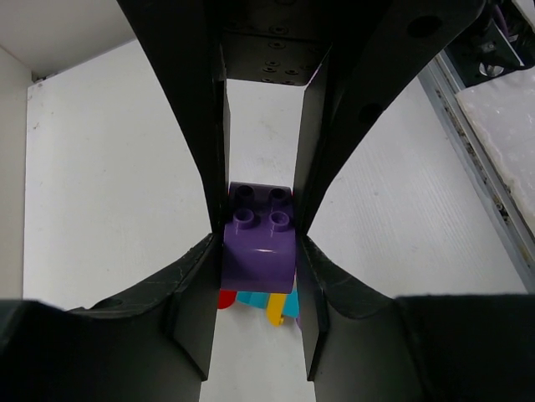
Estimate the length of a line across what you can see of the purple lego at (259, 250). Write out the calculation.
Real span ≈ 5.3 cm
Opposite edges: (257, 292), (263, 185)
Span in the image = √((263 - 257)² + (292 - 185)²) = 107 px
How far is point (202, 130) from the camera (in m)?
0.111
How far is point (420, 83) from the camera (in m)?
0.470
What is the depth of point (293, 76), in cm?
14.1
